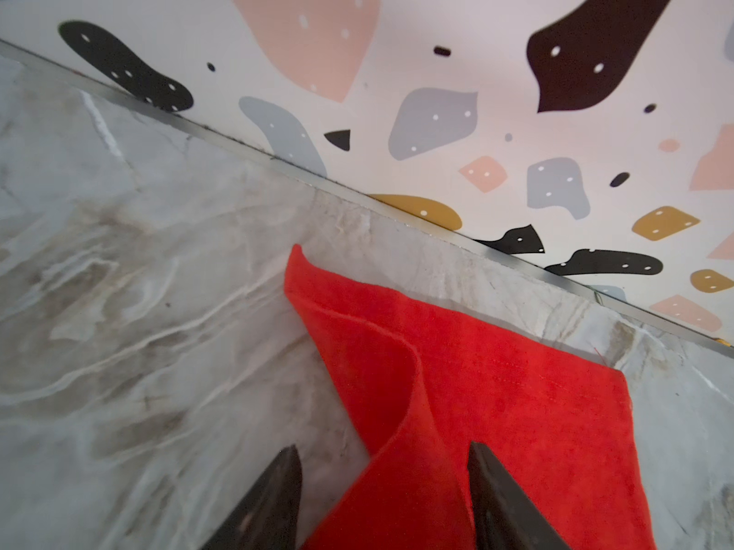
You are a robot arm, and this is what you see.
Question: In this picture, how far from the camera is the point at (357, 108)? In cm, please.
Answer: 13.2 centimeters

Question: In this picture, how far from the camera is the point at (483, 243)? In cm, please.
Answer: 18.6 centimeters

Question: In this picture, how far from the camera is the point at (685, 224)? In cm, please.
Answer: 14.1 centimeters

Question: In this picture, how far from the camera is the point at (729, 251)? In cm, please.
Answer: 14.6 centimeters

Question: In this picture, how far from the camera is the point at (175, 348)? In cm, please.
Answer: 10.4 centimeters

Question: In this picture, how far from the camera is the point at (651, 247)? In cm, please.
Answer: 15.6 centimeters

